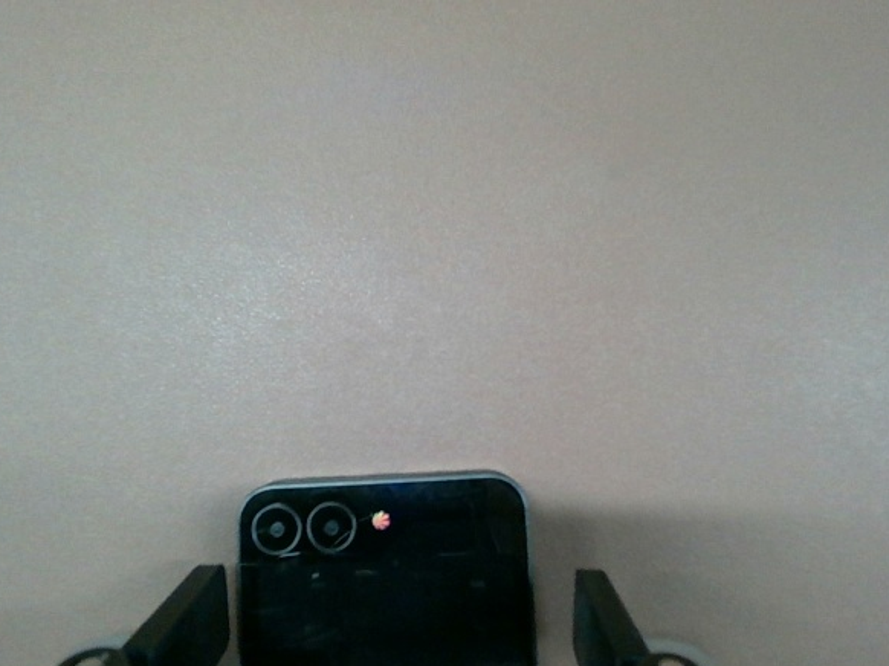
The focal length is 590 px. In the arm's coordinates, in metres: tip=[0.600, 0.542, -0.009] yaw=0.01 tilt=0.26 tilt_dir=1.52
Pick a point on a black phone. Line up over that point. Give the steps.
Black phone: pixel (385, 587)
Going straight down, the gripper lands at: (406, 584)
Offset right in the image ≈ -0.004 m
Offset up in the image ≈ 0.002 m
Image right, in the arm's axes = (cos(yaw), sin(yaw)) = (cos(0.01), sin(0.01)) = (1.000, 0.010)
Image up, in the arm's axes = (-sin(yaw), cos(yaw)) = (-0.010, 1.000)
Move = offset right × image right + offset up × image up = -0.004 × (1.000, 0.010) + 0.002 × (-0.010, 1.000) = (-0.004, 0.002) m
Target = tip + move = (0.600, 0.542) + (-0.004, 0.002) = (0.596, 0.544) m
Length of the move = √((-0.004)² + 0.002²) = 0.004 m
Lined up before moving (within 0.02 m)? 0.004 < 0.02, so yes
